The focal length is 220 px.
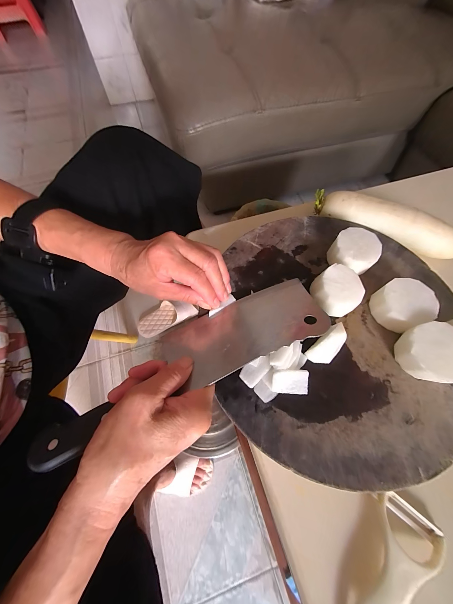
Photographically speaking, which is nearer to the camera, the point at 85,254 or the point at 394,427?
the point at 394,427

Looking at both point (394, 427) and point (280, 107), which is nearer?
point (394, 427)

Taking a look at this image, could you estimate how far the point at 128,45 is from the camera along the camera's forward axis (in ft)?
3.87

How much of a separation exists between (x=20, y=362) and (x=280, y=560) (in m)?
0.59

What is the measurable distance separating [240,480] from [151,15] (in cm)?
165.3

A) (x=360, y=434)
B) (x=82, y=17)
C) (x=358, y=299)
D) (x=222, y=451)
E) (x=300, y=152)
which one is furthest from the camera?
(x=82, y=17)

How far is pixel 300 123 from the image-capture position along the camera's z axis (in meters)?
0.70

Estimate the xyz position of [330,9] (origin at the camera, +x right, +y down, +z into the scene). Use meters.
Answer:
(0.431, -1.213, 0.919)

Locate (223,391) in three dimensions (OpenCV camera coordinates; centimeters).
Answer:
(-0.3, 8.8, 22.1)

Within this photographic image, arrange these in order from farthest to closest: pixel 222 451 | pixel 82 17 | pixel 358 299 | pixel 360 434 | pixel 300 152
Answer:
pixel 82 17 → pixel 300 152 → pixel 222 451 → pixel 358 299 → pixel 360 434

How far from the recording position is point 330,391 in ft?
0.74

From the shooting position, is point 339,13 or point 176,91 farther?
point 339,13

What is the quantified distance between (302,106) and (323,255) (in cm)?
63.2

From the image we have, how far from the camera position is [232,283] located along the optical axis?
0.27 meters

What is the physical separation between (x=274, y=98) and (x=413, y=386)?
77.2 centimetres

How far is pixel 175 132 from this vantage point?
2.033 feet

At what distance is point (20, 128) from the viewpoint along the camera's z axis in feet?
4.32

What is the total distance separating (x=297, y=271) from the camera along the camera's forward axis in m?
0.28

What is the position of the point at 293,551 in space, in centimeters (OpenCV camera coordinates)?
(6.0, 22.3, 20.3)

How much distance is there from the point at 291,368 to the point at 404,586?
18.5 centimetres

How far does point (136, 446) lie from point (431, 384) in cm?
28.0

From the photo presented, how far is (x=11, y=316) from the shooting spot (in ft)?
0.99

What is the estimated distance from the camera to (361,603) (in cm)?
18.7
